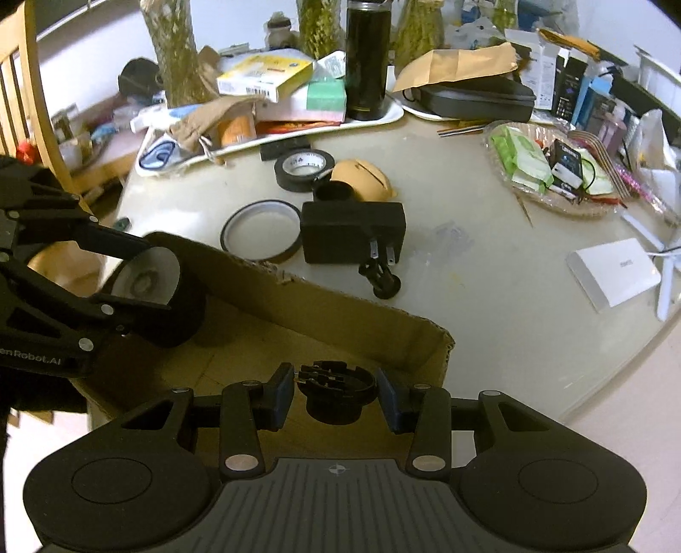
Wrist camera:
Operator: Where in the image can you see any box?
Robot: column 341, row 315
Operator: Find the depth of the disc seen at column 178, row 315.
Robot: 18 centimetres
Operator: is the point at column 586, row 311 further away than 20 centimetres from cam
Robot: yes
